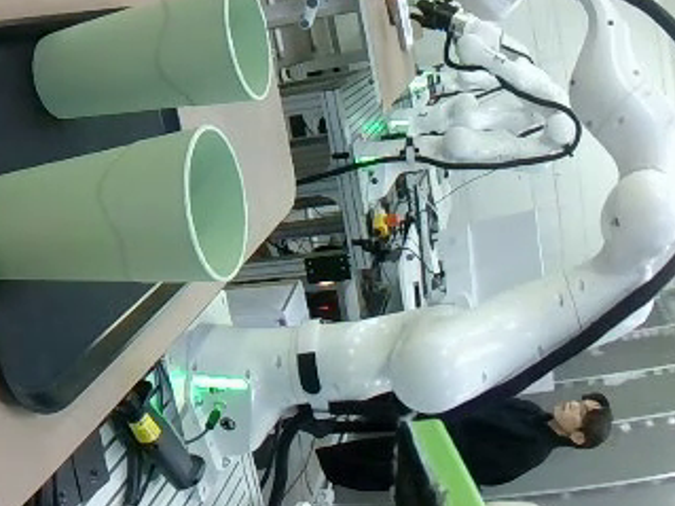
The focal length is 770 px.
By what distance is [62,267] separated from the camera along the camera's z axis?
0.416 m

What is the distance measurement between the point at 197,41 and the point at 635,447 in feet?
14.361

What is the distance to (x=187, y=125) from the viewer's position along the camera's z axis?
2.664 feet

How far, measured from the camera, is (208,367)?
1033 millimetres

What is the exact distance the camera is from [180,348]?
3.449ft

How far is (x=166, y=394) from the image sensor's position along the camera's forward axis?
0.936 metres

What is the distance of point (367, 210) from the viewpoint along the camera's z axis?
87.50 inches

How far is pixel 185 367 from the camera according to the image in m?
1.021

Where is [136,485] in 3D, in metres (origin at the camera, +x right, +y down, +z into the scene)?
(-0.230, 0.282, 0.867)

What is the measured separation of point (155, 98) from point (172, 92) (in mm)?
15

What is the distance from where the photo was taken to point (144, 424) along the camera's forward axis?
833 mm

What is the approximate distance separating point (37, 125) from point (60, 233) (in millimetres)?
148

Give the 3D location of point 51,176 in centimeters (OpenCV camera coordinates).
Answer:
(-15.9, -4.2, 40.7)

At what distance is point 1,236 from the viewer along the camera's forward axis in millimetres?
412

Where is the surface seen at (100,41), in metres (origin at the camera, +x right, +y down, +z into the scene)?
(-0.159, -0.143, 0.489)
